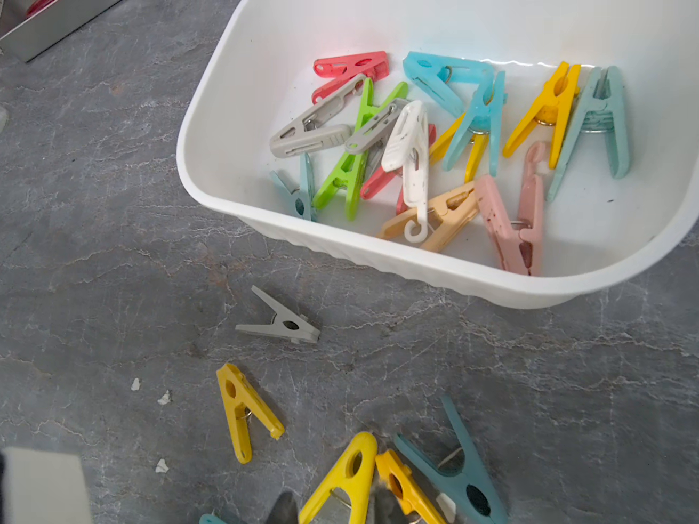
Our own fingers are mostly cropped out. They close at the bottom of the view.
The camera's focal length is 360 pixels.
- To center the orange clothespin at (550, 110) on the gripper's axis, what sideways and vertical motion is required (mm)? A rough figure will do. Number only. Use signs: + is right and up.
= 119, 91
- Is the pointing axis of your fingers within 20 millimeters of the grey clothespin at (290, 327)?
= No
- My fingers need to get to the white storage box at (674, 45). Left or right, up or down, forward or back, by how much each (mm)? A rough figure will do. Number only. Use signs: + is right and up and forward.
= 154, 115, 133
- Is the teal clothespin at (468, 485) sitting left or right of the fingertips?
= right
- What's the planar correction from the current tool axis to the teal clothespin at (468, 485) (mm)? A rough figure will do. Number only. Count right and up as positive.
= 64, -54
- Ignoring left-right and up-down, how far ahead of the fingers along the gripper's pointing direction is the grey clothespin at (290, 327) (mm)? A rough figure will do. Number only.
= 135
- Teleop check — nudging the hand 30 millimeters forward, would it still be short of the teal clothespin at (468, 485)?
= Yes
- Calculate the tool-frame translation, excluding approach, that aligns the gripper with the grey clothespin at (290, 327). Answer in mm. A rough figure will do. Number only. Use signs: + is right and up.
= -25, -22
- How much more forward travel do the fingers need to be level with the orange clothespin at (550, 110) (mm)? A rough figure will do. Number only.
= 160
